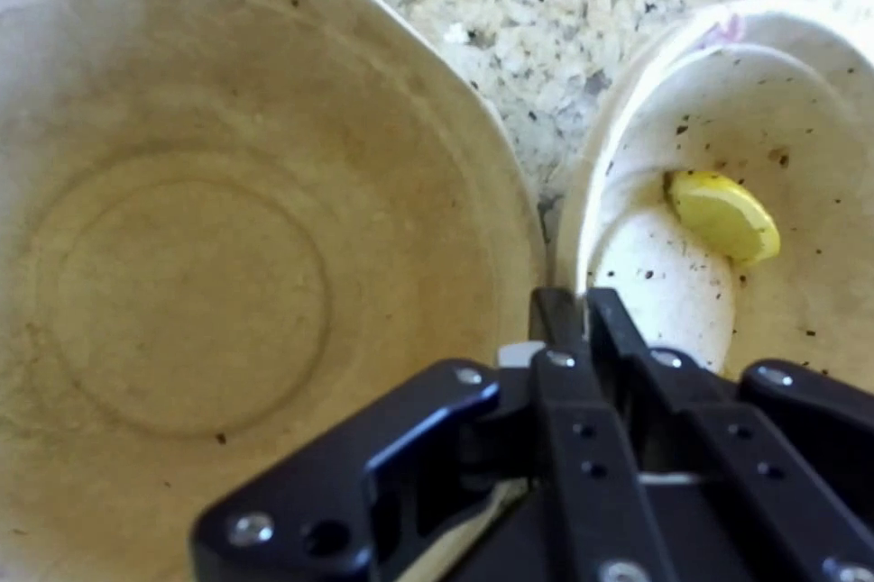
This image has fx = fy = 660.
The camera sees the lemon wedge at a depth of 25.5 centimetres.
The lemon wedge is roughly 2.9 centimetres across.
